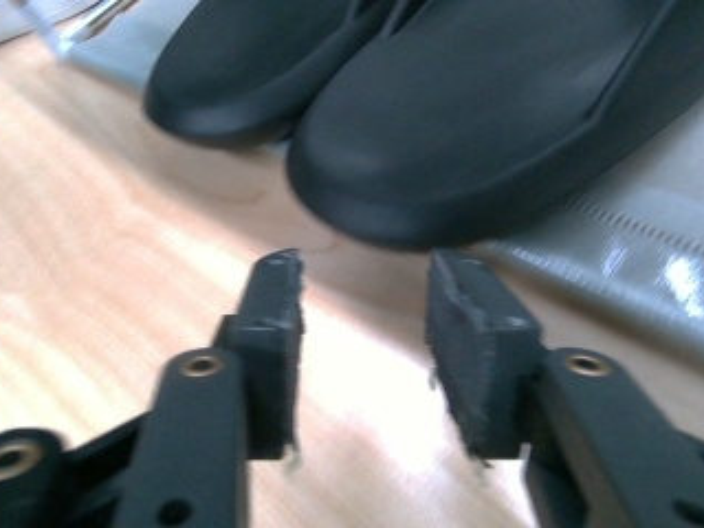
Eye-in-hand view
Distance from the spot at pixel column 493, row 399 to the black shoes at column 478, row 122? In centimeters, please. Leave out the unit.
8.8
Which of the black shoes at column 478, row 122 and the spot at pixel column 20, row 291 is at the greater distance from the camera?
spot at pixel column 20, row 291
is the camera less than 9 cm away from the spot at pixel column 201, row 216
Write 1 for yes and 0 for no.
0
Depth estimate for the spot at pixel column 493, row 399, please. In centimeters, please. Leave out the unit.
7.6
